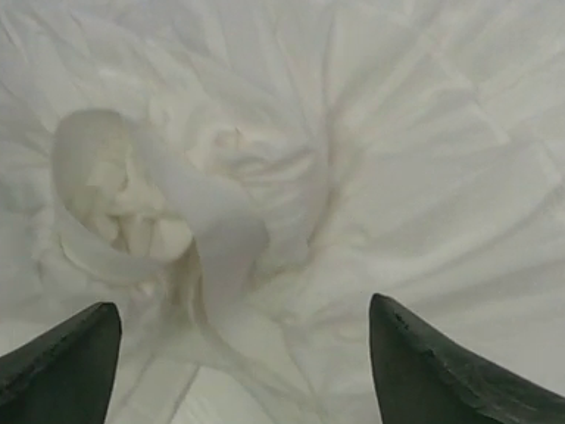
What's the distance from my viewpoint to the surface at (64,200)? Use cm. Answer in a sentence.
The camera is separated from the surface at (64,200) by 35.1 centimeters.

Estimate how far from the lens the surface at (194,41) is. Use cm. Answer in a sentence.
The range from the camera to the surface at (194,41) is 37.3 centimeters.

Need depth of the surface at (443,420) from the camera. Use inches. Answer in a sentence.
Measured from the camera, the surface at (443,420) is 3.4 inches away.

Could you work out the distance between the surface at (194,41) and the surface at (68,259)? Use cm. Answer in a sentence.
The direct distance between the surface at (194,41) and the surface at (68,259) works out to 15.8 centimeters.

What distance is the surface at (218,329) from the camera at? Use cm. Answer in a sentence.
Seen from the camera, the surface at (218,329) lies at a depth of 32.2 centimeters.

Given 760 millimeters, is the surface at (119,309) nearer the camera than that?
Yes

